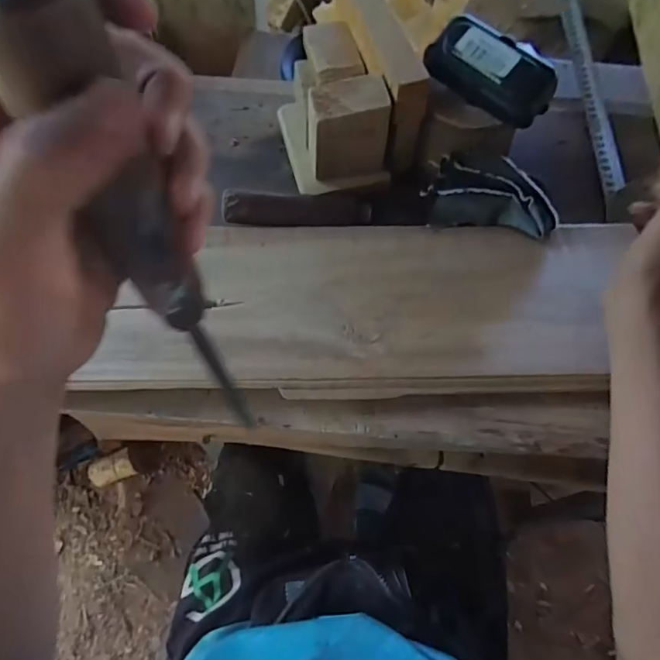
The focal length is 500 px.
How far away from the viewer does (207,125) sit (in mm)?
511

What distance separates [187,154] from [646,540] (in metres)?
0.33

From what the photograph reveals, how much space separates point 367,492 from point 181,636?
0.61 metres

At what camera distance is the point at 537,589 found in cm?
98.8

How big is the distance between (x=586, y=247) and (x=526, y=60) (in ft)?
0.52

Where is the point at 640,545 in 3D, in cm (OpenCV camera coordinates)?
(18.5, 12.9, 30.1)

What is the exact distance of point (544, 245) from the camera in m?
0.43

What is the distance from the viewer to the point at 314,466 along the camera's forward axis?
107.4 cm

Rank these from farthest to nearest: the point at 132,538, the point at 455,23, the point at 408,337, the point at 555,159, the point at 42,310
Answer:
the point at 132,538, the point at 555,159, the point at 455,23, the point at 408,337, the point at 42,310

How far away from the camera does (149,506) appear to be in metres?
1.04

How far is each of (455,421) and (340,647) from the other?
0.17 metres

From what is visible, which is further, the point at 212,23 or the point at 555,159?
the point at 212,23

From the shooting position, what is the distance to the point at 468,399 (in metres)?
0.37

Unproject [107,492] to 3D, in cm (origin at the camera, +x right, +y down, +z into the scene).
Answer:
(-48.3, 35.2, 106.0)

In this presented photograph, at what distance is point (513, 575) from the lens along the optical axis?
3.274 ft

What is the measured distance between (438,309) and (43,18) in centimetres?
32.9

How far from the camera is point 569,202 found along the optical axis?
49.1 centimetres

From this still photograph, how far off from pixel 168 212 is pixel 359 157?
32.1 cm

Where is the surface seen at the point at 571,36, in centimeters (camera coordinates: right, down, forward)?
(27.4, -33.3, 58.0)

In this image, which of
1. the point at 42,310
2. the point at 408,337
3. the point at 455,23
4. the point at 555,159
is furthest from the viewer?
the point at 555,159

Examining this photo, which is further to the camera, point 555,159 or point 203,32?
point 203,32

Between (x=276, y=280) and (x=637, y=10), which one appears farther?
(x=637, y=10)

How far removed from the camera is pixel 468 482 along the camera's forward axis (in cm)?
61.6
